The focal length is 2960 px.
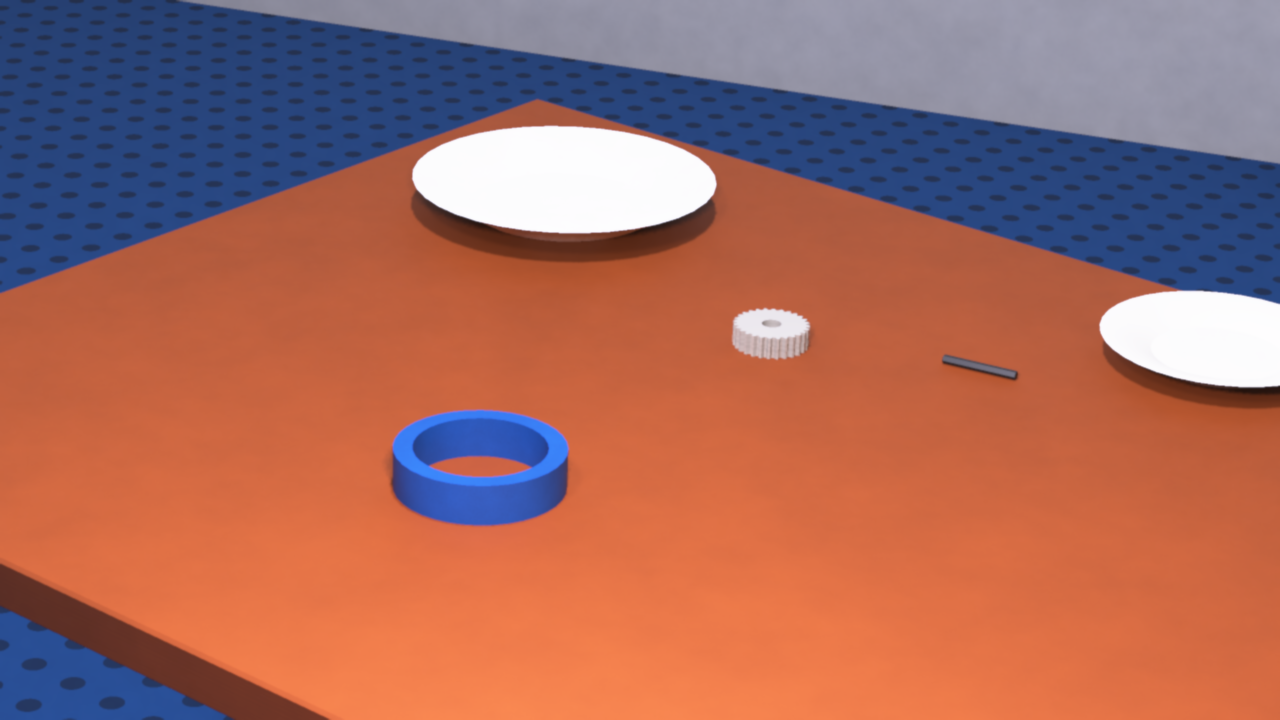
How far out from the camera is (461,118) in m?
4.224

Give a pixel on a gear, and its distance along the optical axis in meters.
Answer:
(771, 333), 1.834 meters

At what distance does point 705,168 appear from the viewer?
81.70 inches

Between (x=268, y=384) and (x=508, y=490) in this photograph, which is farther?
(x=268, y=384)

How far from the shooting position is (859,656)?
1495mm

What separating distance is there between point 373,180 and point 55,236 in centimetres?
175.0

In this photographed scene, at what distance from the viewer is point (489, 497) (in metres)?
1.606

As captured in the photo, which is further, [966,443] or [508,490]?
[966,443]

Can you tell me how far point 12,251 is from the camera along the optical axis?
12.151 ft

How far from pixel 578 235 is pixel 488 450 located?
0.320m

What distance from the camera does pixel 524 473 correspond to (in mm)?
1619

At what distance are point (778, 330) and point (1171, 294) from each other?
269 millimetres

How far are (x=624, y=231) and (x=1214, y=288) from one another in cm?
189.1

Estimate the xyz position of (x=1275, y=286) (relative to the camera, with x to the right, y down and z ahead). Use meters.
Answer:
(0.805, -0.093, 3.750)

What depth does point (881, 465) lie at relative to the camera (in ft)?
5.577

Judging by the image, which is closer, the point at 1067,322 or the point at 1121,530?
the point at 1121,530

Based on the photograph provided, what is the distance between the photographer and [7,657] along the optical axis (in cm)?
278.1

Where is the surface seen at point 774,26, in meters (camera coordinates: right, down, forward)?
(0.198, -0.491, 4.360)
